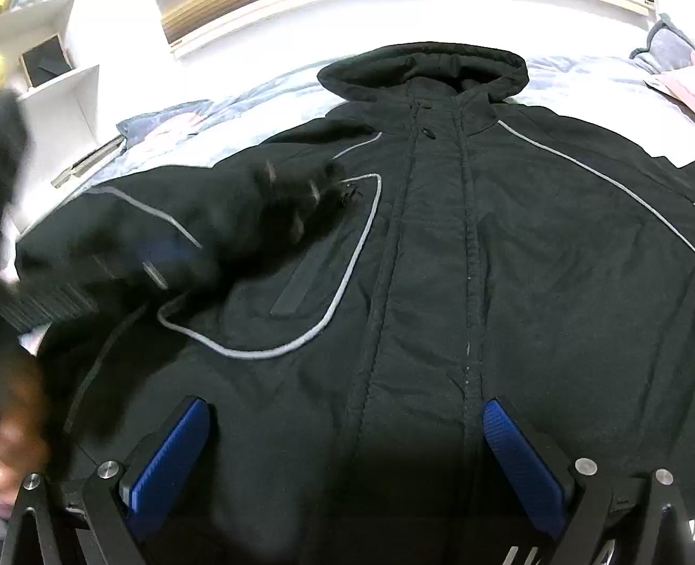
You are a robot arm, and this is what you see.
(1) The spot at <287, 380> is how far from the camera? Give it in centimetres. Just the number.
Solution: 12.1
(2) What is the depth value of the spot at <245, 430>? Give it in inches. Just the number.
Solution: 4.2
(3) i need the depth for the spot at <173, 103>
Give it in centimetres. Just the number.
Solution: 83.2
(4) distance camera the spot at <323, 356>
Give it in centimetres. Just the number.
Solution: 12.6
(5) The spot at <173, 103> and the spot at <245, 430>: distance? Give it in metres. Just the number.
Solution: 1.097
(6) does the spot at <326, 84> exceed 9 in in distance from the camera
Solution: Yes.
